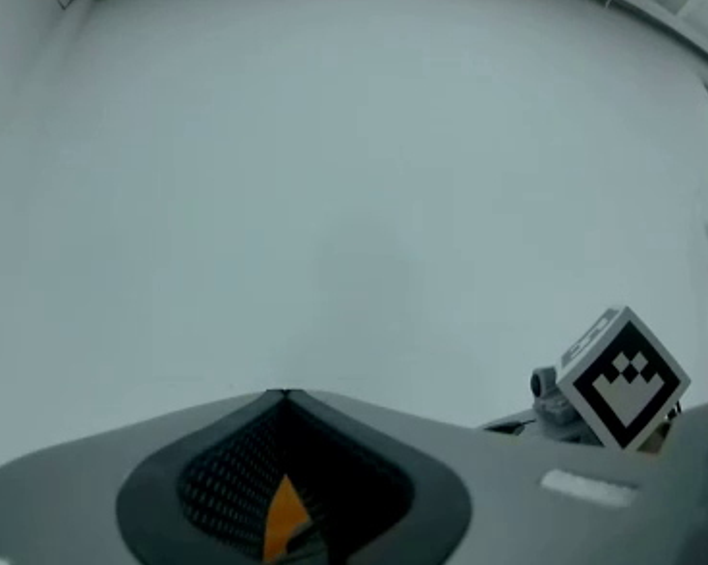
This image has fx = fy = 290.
Operator: Distance of the bare white wall at column 236, row 153 from camera < 0.31 metres?
Robot: No.
Operator: how far away is the surface at column 68, row 209 from the camera in this shot
[m] Digits only.
Robot: 0.547
Operator: Is the surface at column 159, row 351 farther from the camera than the surface at column 226, row 14?
Robot: No.
Operator: What is the Euclidean distance between the surface at column 145, row 390 and the bare white wall at column 236, row 153, in m? Digits only.
Robot: 0.634
Operator: Which of the two, the surface at column 145, row 390 or the surface at column 516, row 68, is further from the camera?
Robot: surface at column 516, row 68
Operator: I need the actual distance from the surface at column 516, row 68 to the surface at column 525, row 107, not the on-screen one. [m] Digits only.
Robot: 0.185
Operator: Estimate the distance from the camera to the surface at column 263, row 209. [m] Digits only.
Robot: 0.654
Operator: Find the depth of the surface at column 525, row 107. [m] Digits only.
Robot: 0.825
